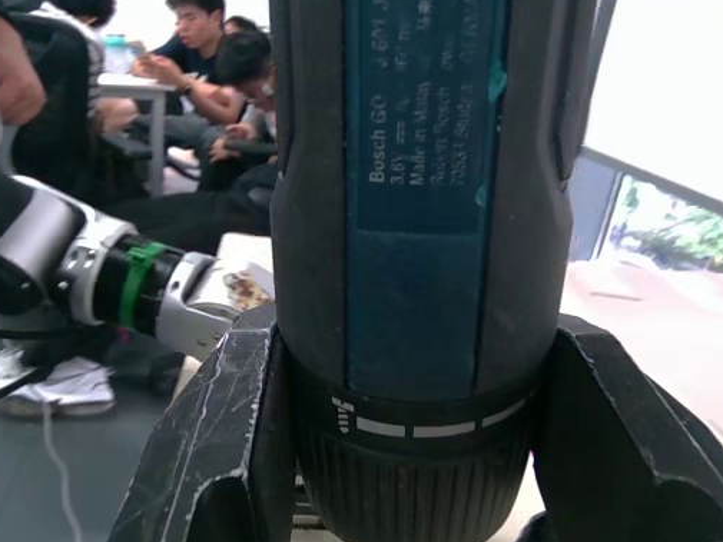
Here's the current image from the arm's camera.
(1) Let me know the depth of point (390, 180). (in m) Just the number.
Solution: 0.061
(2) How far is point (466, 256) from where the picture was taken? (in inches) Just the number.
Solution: 2.5
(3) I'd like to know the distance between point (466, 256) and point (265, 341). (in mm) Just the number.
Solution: 30
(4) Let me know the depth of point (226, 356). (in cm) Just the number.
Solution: 7.3
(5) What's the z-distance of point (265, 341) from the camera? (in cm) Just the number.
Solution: 7.6
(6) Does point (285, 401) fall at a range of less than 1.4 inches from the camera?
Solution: no
